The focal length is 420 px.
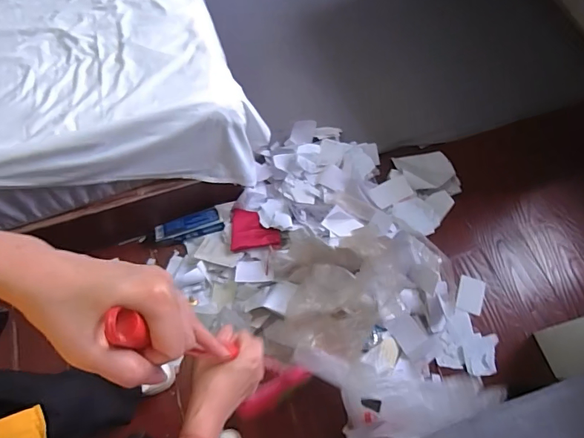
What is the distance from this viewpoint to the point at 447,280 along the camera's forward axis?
1257 mm

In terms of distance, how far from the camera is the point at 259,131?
124.9 centimetres

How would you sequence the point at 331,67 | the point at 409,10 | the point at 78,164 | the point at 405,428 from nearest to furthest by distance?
the point at 405,428
the point at 78,164
the point at 409,10
the point at 331,67

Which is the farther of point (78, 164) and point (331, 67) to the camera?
point (331, 67)

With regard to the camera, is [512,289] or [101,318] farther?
[512,289]

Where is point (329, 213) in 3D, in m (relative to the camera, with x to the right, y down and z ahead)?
(0.114, -0.017, 1.289)

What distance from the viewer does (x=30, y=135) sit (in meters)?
1.08

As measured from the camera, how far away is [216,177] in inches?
50.26

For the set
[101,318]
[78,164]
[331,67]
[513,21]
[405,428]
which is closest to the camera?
[101,318]

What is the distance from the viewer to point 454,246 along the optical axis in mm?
1388

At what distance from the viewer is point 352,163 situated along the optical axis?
56.71 inches

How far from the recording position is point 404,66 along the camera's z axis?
6.432 feet

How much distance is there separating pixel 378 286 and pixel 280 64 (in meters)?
1.49

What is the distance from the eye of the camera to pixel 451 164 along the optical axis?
148.9 centimetres

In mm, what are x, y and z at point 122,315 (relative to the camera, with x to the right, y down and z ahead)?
(-106, 61, 268)

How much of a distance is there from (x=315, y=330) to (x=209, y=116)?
662 millimetres

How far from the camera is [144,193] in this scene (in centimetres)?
126.9

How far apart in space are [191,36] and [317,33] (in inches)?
45.49

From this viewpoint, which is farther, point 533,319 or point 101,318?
point 533,319

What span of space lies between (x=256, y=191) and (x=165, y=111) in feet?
1.37

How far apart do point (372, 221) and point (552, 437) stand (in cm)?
69.2

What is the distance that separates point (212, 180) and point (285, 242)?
0.29m

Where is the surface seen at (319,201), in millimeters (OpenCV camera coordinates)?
(91, -57, 1385)
